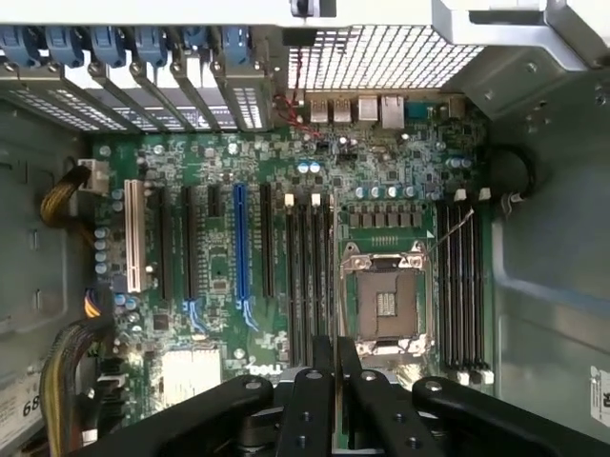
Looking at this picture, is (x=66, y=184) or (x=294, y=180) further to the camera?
(x=294, y=180)

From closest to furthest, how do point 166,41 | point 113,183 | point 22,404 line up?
point 166,41, point 22,404, point 113,183

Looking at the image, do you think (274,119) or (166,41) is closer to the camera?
(166,41)

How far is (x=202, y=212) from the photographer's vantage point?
301 millimetres

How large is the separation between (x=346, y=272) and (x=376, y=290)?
1.15 inches

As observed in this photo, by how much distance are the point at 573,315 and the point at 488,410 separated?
18.6 cm

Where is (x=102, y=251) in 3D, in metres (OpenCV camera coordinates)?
(-0.156, 0.015, 0.287)

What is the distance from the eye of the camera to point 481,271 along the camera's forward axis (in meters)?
0.309

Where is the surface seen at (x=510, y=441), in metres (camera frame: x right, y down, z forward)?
(0.045, 0.046, 0.081)

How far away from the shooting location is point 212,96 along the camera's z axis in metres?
0.221

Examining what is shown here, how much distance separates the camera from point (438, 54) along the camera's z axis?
8.37 inches

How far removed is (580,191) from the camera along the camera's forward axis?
22.0 centimetres

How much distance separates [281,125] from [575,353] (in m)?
0.255

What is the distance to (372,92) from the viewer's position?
27.2 cm

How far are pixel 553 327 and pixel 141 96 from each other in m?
0.297

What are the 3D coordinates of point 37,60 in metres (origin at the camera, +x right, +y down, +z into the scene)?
(-0.130, -0.084, 0.180)

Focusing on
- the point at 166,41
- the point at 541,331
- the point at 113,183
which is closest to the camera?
the point at 166,41

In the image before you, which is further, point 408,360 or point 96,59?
point 408,360

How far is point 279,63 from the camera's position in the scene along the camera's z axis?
22.0 cm

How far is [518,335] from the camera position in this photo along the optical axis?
283 mm

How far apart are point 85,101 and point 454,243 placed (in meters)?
0.282

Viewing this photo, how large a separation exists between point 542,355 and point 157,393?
288 millimetres

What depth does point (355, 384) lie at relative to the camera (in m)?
0.105
